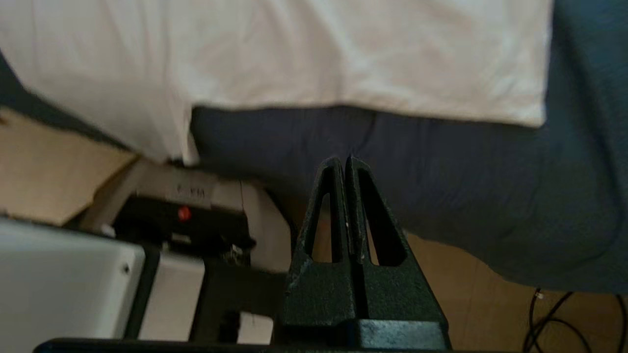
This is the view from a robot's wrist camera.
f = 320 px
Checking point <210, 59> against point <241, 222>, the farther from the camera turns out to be point <241, 222>.
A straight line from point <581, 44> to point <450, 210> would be 8.3 inches long.
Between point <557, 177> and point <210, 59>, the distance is 15.0 inches.
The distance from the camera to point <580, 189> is 12.7 inches.
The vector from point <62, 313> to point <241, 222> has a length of 14.3 inches.
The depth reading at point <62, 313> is 12.5 inches.
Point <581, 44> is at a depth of 12.3 inches.
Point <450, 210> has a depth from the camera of 14.6 inches.
